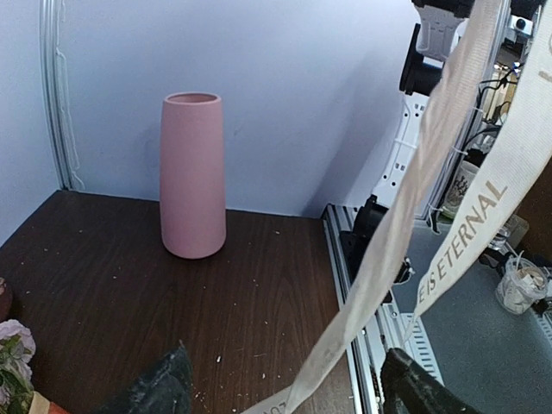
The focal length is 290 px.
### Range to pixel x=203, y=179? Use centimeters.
42.5 centimeters

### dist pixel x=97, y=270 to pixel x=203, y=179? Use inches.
10.2 inches

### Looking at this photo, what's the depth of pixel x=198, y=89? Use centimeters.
56.3 centimeters

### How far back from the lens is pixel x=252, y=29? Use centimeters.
49.8 centimeters

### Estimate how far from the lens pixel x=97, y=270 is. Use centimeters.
43.5 centimeters

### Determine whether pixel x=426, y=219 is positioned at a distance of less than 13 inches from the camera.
no

